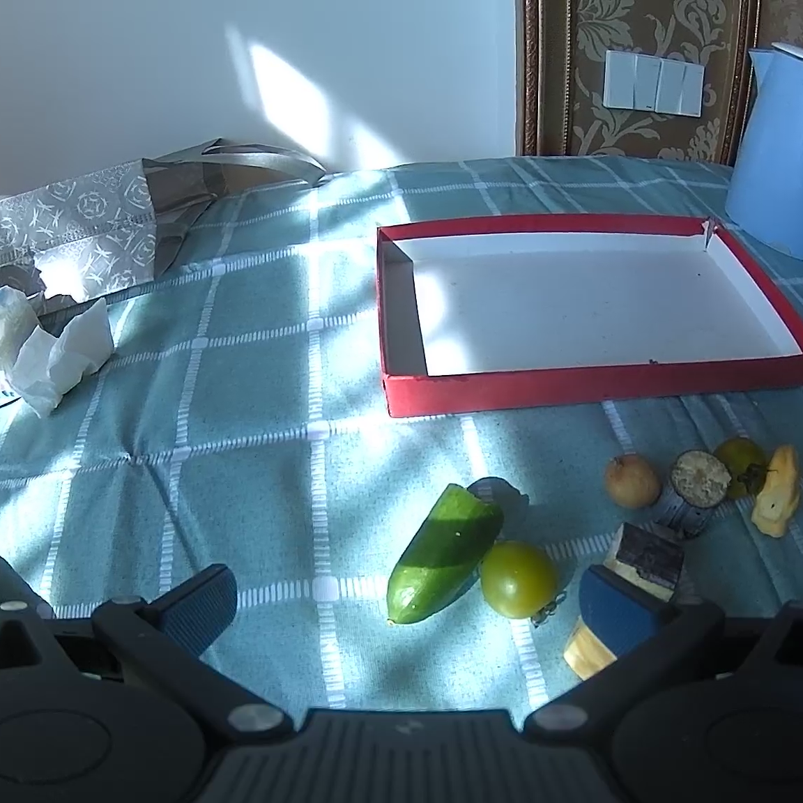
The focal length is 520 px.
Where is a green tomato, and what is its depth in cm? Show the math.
Pixel: (516, 571)
Edge pixels: (480, 579), (557, 579)
Size in the image = 557 - 480 = 77 px
Real size: about 3.4 cm
Distance = focal length * real size / size in the image = 520 * 3.4 / 77 = 23.0 cm
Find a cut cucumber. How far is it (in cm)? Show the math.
Pixel: (461, 527)
Edge pixels: (399, 623), (479, 500)
Size in the image = sqrt((479 - 399)^2 + (623 - 500)^2) = 147 px
Real size: about 6.6 cm
Distance = focal length * real size / size in the image = 520 * 6.6 / 147 = 23.3 cm
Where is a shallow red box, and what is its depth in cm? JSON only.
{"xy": [516, 309], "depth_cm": 36.5}
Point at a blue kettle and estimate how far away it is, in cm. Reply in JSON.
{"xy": [794, 180], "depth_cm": 37.6}
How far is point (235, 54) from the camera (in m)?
0.538
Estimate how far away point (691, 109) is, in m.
0.576
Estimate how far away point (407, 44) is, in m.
0.564
